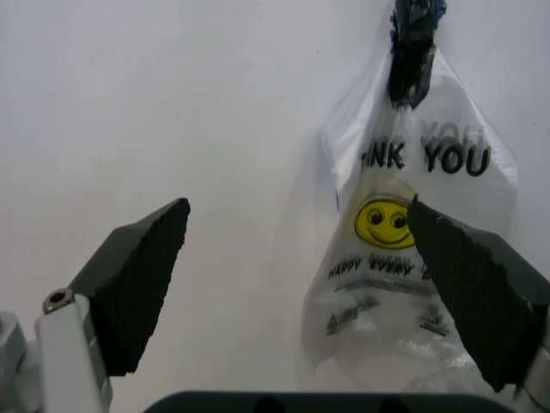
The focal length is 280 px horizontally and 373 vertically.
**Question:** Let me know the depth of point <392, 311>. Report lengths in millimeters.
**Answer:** 476

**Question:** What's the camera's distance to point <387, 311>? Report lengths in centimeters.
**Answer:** 47.8

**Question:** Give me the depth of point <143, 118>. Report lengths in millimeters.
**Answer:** 398

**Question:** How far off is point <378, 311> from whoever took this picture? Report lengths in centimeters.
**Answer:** 48.1

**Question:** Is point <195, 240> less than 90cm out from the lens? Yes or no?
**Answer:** Yes.

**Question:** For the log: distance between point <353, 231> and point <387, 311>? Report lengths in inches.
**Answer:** 5.0

